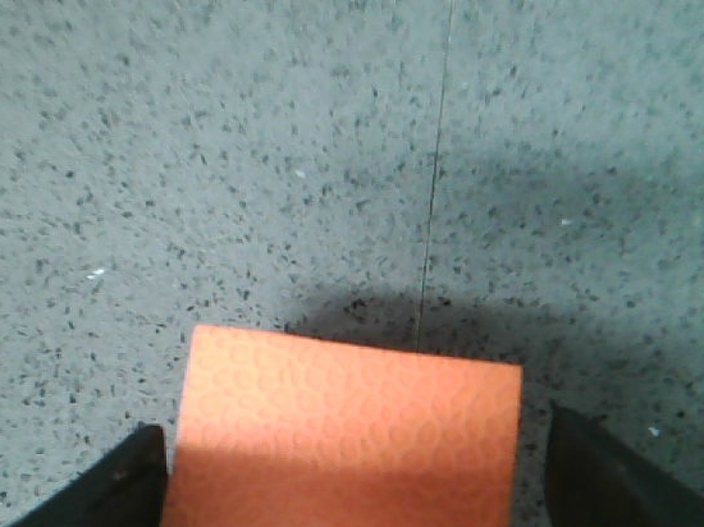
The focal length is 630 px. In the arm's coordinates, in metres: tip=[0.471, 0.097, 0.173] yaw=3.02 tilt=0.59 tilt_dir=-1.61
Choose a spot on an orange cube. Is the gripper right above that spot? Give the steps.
Orange cube: at (341, 476)
Going straight down, the gripper lands at: (362, 465)
Offset right in the picture ≈ -0.003 m
Offset up in the picture ≈ -0.002 m
Picture right, in the arm's axes = (cos(yaw), sin(yaw)) = (cos(3.02), sin(3.02)) = (-0.993, 0.121)
Picture up, in the arm's axes = (-sin(yaw), cos(yaw)) = (-0.121, -0.993)
Move = offset right * picture right + offset up * picture up = -0.003 * (-0.993, 0.121) + (-0.002) * (-0.121, -0.993) = (0.003, 0.002) m
New position = tip + move = (0.471, 0.097) + (0.003, 0.002) = (0.474, 0.099) m
Length of the move = sqrt(0.003^2 + 0.002^2) = 0.004 m
Lined up (within 0.02 m)? 0.004 < 0.02, so yes
